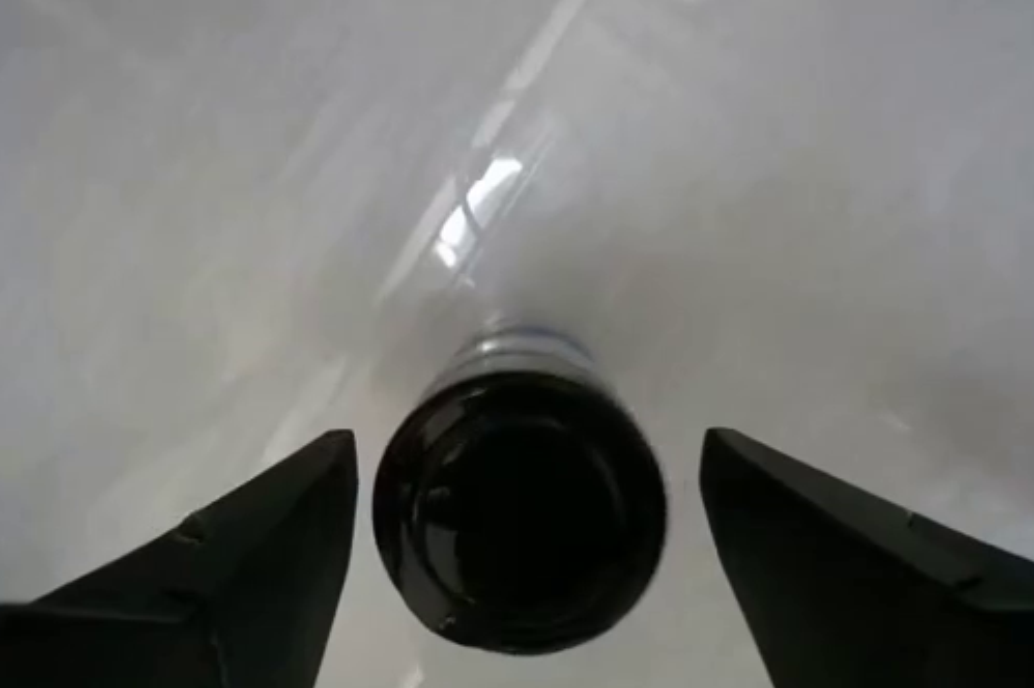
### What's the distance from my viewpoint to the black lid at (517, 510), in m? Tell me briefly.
From where the picture was taken, the black lid at (517, 510) is about 0.096 metres away.

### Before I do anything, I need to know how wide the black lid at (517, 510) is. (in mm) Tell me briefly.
A gripper closing on the black lid at (517, 510) needs an opening of about 44 millimetres.

